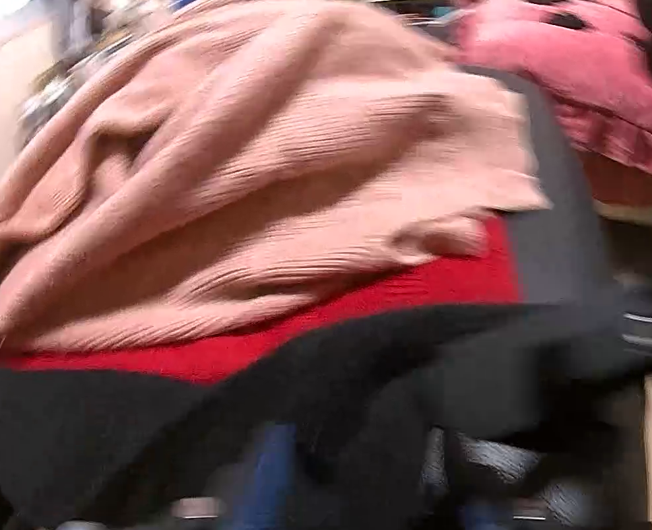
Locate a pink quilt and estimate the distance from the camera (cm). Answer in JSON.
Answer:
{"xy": [568, 59], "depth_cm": 61.3}

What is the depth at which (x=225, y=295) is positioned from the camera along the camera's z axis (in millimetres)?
195

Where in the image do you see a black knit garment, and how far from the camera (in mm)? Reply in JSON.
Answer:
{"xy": [186, 423], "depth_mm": 139}

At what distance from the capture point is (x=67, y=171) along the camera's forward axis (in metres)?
0.224

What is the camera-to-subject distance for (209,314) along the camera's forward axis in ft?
0.622

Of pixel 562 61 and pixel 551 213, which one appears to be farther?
pixel 562 61

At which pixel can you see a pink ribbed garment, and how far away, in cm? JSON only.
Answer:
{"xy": [237, 158], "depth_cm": 20.0}

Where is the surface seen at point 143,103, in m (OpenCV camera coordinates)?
(-0.117, -0.105, 0.226)

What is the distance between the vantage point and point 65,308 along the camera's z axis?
205 millimetres

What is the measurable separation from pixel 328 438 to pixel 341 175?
137mm

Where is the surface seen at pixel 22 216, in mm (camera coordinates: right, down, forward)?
(-215, -42, 225)

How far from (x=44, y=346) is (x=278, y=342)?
15.5cm

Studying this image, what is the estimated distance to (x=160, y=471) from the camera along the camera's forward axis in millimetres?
128

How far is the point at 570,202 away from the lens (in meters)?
0.221

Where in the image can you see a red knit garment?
(264, 337)

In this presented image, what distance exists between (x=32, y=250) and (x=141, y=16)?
1311mm

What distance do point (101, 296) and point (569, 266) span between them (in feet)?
0.836

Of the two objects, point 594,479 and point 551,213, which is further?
point 551,213

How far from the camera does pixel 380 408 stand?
122 mm

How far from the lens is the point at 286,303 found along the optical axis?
0.620 ft

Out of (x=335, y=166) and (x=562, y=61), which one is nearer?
(x=335, y=166)
